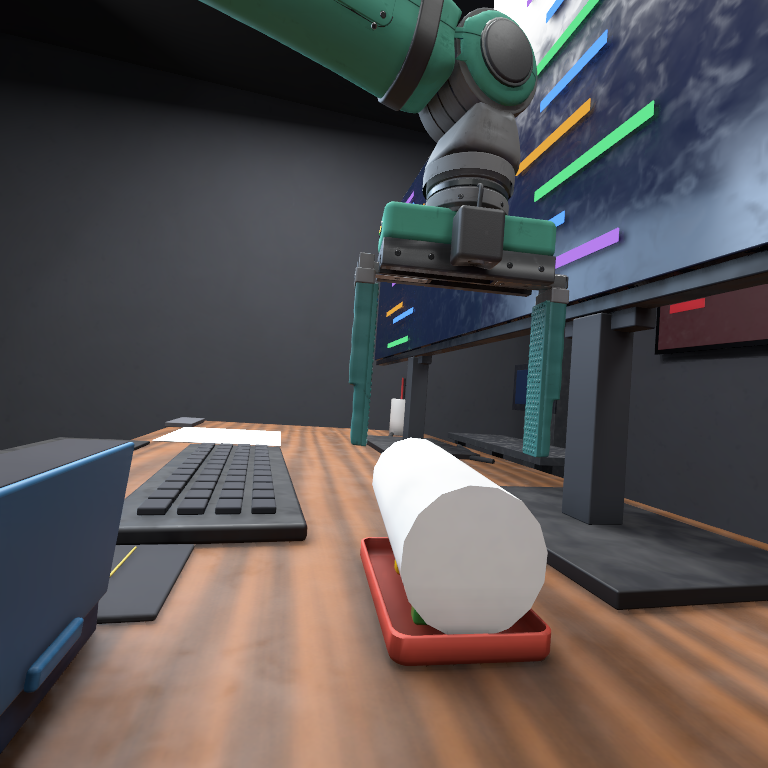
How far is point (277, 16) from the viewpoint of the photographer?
0.258 metres

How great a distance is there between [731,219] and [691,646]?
1.096 ft

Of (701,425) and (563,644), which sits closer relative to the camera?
(563,644)

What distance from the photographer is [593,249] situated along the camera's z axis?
49.8 centimetres

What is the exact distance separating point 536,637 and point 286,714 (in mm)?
143

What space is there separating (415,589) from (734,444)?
3.015 meters

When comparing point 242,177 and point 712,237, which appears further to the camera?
point 242,177

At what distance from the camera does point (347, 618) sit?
277mm

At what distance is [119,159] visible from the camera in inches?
119.34

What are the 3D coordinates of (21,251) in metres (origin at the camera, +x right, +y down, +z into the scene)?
(-2.524, -0.923, 2.879)

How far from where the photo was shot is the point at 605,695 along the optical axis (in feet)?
0.723

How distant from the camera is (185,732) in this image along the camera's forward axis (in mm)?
178

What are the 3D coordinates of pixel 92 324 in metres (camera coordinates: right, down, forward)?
(-2.100, -0.429, 2.980)

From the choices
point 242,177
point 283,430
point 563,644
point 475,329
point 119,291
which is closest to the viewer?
point 563,644

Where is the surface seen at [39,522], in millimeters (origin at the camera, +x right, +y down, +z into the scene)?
(-129, 52, 155)

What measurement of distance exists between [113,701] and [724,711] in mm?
304

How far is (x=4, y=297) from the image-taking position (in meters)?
2.853

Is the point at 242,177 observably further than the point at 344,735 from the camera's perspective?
Yes

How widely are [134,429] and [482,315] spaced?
3.065m

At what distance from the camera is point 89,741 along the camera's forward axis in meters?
0.170

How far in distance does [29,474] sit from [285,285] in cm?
292.2

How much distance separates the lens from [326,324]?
11.107ft

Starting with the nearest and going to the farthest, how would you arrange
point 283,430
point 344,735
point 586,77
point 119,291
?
point 344,735 → point 586,77 → point 283,430 → point 119,291
